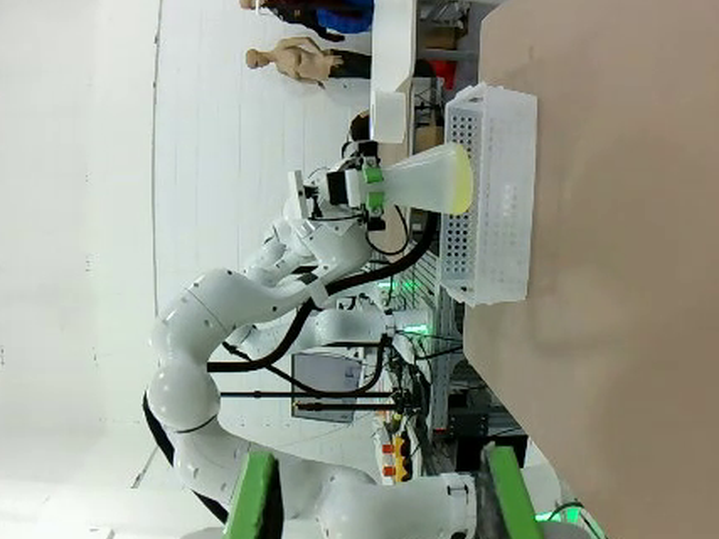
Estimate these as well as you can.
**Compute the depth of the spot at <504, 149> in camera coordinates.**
Approximately 73.7 cm.

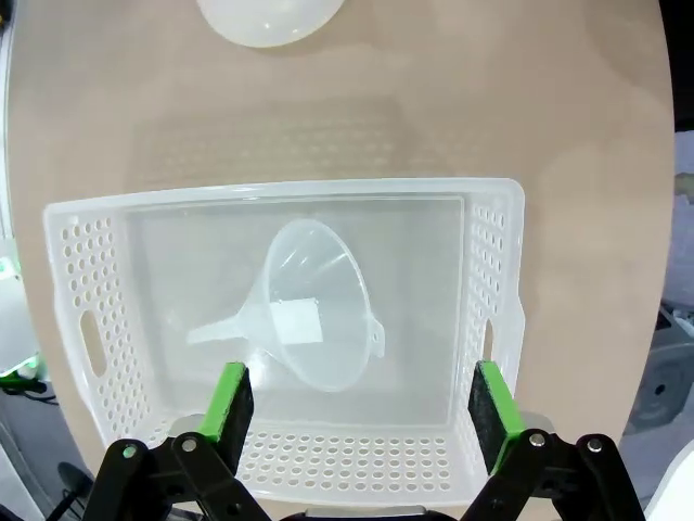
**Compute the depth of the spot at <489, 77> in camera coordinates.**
Approximately 22.9 cm.

